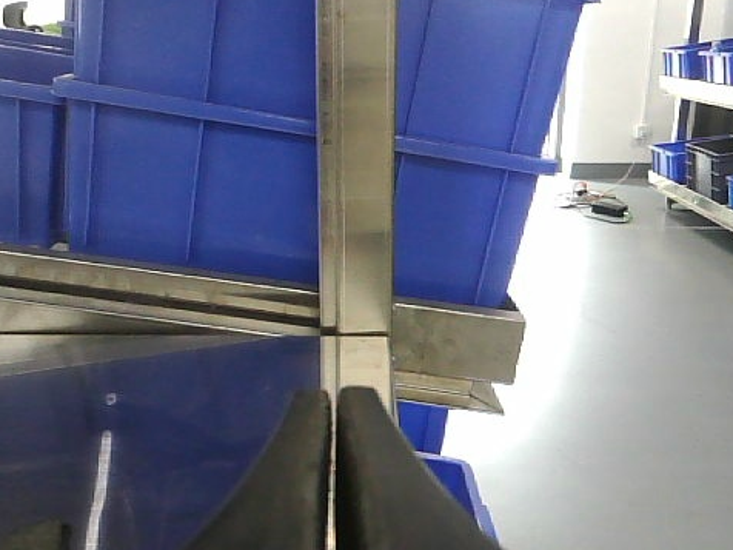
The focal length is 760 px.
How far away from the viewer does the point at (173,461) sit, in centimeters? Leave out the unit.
46.5
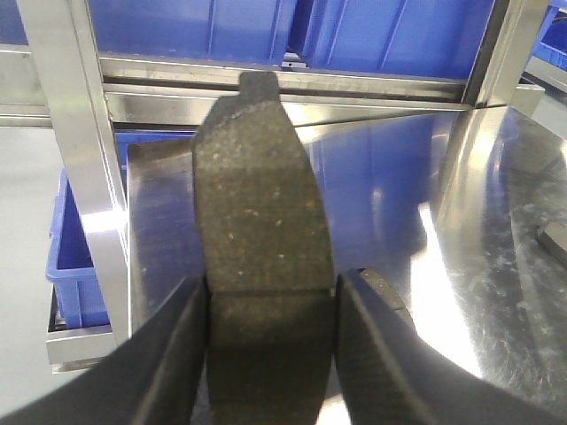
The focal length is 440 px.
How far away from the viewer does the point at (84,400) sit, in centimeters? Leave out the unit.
6.4
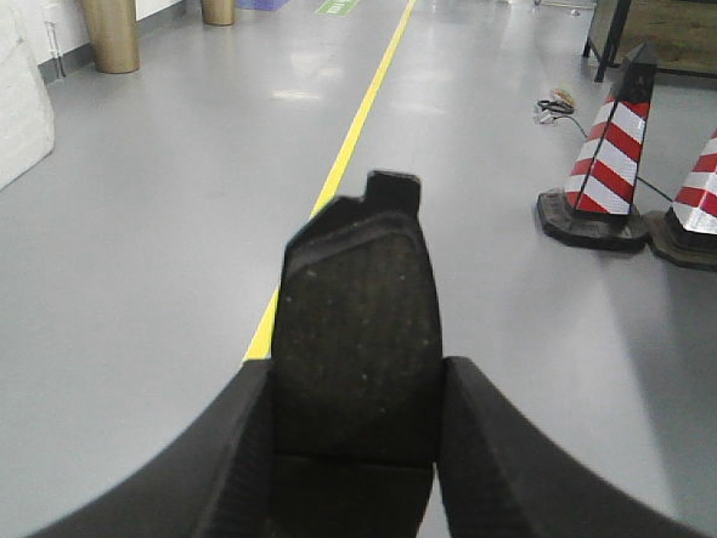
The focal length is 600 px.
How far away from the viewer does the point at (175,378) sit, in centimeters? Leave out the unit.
151.6
